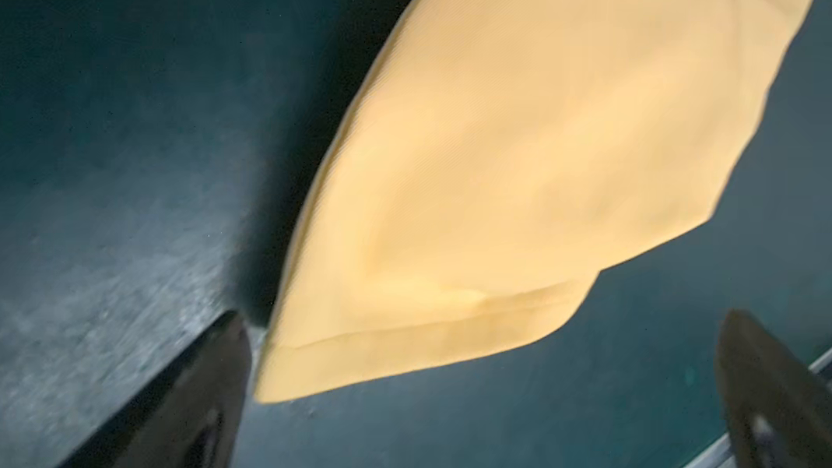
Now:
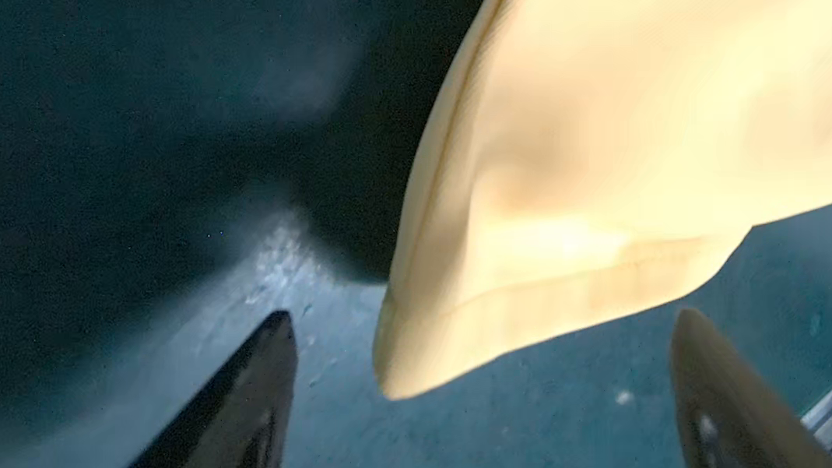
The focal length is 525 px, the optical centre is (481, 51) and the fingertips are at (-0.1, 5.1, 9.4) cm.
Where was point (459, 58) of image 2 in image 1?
[317, 174]
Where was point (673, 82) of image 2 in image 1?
[482, 183]
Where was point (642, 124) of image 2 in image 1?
[458, 214]
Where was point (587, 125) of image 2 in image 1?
[416, 213]
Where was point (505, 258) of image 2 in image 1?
[369, 309]
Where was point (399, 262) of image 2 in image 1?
[275, 313]
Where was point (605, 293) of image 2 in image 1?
[460, 339]
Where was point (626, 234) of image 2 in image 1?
[476, 292]
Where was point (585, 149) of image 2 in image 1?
[415, 230]
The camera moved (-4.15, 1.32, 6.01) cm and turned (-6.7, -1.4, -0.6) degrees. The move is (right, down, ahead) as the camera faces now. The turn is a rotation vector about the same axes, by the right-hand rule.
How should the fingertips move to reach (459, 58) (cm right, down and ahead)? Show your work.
Match in image 1: (317, 174)
Lens distortion: small
Without the rotation = (317, 174) rotated by (6.7, 1.4, 0.6) degrees = (333, 108)
Parallax in x = 333 - 459 = -126 px
Pixels from centre = 333 - 481 = -148 px
Depth = (focal length · move right - pixels from centre · move ahead) / parallax = (525 · (-4.15) - (-148) · 6.01) / (-126) = (-2178.75 - (-889.48)) / (-126) = -1289.27 / (-126) = 10.2 cm
Right of the camera = (x - centre x) · depth / focal length = (459 - 481) · 10.2 / 525 = -0.4 cm
Down from the camera = (y - centre y) · depth / focal length = (58 - 51) · 10.2 / 525 = 0.1 cm
Offset = (right, down, depth) - fingertips = (-0.4, 0.1, 10.2) - (-0.1, 5.1, 9.4) = (-0.3, -5.0, 0.8) cm
Between the fingers? no
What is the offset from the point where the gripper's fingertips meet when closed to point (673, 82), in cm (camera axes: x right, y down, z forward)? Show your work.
Match in image 1: (482, 183)
Lens distortion: small
Without the rotation = (482, 183) rotated by (6.7, 1.4, 0.6) degrees = (494, 119)
Parallax in x = 494 - 673 = -179 px
Pixels from centre = 494 - 481 = 13 px
Depth = (focal length · move right - pixels from centre · move ahead) / parallax = (525 · (-4.15) - 13 · 6.01) / (-179) = (-2178.75 - 78.13) / (-179) = -2256.88 / (-179) = 12.6 cm
Right of the camera = (x - centre x) · depth / focal length = (673 - 481) · 12.6 / 525 = 4.6 cm
Down from the camera = (y - centre y) · depth / focal length = (82 - 51) · 12.6 / 525 = 0.7 cm
Offset = (right, down, depth) - fingertips = (4.6, 0.7, 12.6) - (-0.1, 5.1, 9.4) = (4.7, -4.4, 3.2) cm
Between the fingers? no
